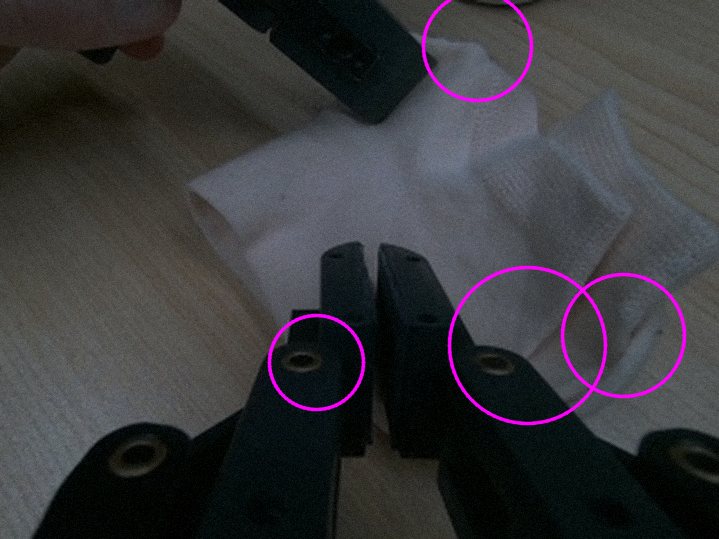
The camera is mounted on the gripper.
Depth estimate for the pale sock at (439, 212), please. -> 0.105 meters
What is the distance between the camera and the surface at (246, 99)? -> 0.156 meters
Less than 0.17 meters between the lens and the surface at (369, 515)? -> yes
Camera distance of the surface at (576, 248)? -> 0.084 meters
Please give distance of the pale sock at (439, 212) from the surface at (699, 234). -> 0.046 meters
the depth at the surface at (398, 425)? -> 0.076 meters
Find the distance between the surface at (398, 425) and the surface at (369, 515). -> 0.035 meters
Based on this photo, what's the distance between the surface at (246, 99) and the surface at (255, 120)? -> 0.010 meters
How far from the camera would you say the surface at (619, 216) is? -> 0.080 meters
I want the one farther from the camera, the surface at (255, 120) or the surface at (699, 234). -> the surface at (255, 120)
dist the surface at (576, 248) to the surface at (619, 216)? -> 0.008 meters
